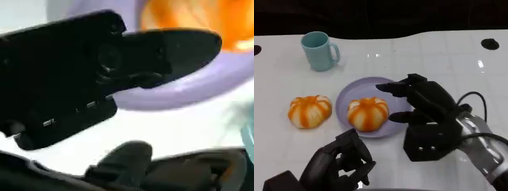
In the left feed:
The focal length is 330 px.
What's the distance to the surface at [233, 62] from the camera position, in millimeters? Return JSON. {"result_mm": 319}
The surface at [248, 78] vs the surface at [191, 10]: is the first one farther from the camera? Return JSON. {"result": true}
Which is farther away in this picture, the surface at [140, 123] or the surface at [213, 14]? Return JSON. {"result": "surface at [140, 123]"}
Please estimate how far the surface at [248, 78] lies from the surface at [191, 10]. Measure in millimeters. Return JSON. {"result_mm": 132}
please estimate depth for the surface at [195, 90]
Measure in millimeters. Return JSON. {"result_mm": 343}
